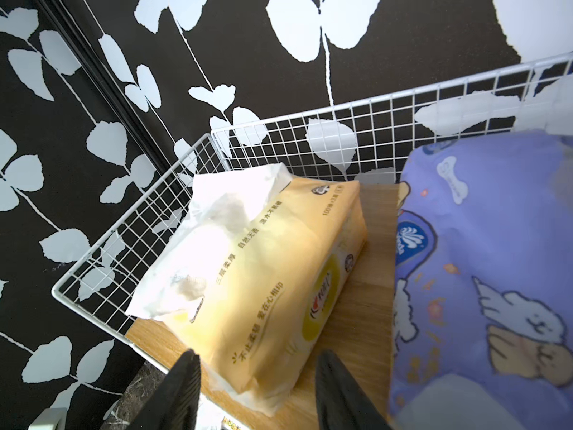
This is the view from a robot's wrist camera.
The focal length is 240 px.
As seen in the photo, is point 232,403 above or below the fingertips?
In the photo, point 232,403 is below the fingertips.
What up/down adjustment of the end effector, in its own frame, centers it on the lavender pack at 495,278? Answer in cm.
It's 3.1 cm up.
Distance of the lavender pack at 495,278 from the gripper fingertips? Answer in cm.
9.3 cm in a straight line.
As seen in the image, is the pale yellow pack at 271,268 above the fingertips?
Yes.
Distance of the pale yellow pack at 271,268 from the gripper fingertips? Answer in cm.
3.8 cm in a straight line.
